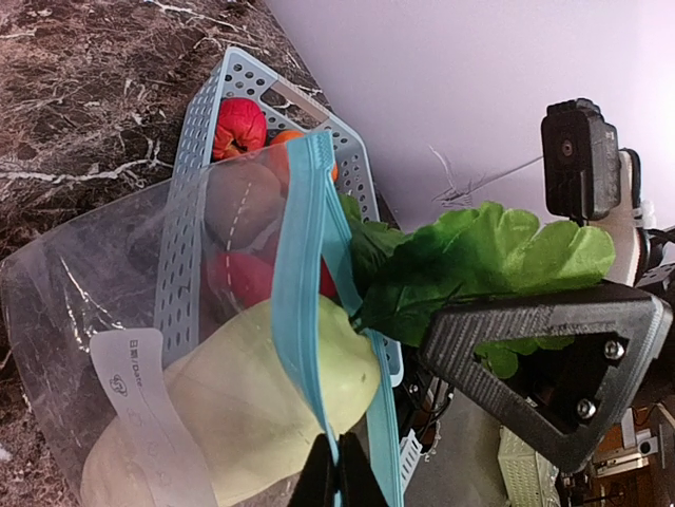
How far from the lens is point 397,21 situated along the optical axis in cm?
55.8

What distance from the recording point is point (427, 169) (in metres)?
0.64

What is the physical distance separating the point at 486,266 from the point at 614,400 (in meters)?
0.06

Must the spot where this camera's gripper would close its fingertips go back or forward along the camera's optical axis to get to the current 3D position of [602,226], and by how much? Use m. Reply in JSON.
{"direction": "forward", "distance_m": 0.036}

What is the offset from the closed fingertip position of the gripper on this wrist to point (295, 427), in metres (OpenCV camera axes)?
(-0.013, 0.002, 0.017)

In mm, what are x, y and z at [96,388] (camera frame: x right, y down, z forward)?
(-148, 85, 187)

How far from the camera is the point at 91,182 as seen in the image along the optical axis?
0.23m

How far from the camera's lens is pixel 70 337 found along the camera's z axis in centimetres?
18.9

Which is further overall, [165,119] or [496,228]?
[165,119]

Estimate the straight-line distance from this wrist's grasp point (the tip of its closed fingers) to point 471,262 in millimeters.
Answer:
66

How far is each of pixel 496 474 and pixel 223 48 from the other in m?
0.90

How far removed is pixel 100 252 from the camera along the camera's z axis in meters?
0.22

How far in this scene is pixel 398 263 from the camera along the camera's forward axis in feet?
0.38

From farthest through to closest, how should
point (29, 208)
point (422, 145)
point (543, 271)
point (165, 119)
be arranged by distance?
point (422, 145) → point (165, 119) → point (29, 208) → point (543, 271)

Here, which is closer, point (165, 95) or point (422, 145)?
point (165, 95)

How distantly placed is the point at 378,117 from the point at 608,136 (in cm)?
56.6

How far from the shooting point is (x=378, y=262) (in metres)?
0.12

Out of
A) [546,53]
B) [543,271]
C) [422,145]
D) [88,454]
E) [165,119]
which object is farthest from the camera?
[422,145]

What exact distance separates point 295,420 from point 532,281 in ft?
0.28

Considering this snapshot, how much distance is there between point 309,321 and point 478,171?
1.981ft

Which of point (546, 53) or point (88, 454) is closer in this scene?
point (88, 454)

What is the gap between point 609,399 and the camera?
3.30 inches

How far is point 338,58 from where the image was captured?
24.89 inches

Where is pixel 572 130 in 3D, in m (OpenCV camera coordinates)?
(0.109, -0.055, 0.130)

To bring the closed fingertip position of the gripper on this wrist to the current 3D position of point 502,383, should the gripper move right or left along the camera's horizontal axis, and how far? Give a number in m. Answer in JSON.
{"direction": "right", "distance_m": 0.048}

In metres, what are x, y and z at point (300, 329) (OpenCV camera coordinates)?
(-0.007, 0.019, 0.092)

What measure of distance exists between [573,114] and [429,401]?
45.5 cm
